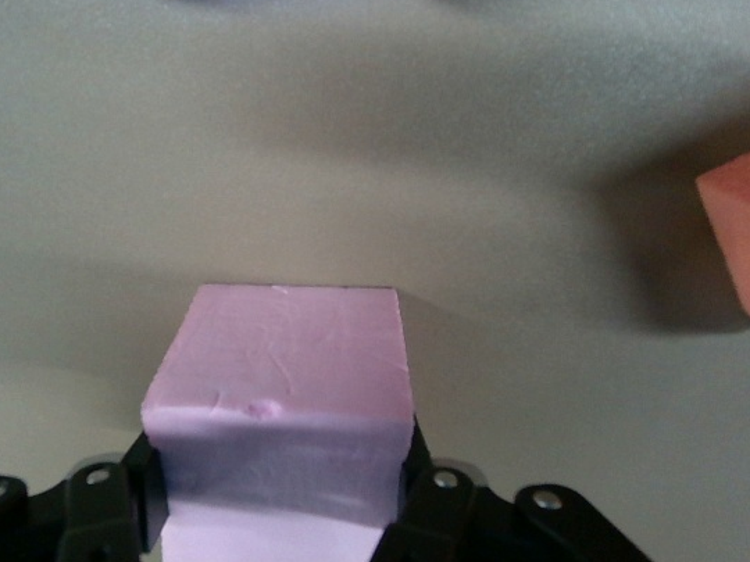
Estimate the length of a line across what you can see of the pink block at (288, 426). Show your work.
Real span ≈ 6.1 cm
Endpoints: (145, 426), (413, 426)
Span in pixels = 413 − 145 = 268 px
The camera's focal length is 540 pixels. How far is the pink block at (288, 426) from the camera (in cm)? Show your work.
Distance = focal length × real span ÷ span in pixels = 540 × 6.1 ÷ 268 = 12.3 cm
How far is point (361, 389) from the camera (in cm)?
12.8
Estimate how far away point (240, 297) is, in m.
0.16
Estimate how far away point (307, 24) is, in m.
0.14
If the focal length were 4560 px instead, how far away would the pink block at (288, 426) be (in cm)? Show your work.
Distance = focal length × real span ÷ span in pixels = 4560 × 6.1 ÷ 268 = 103.8 cm
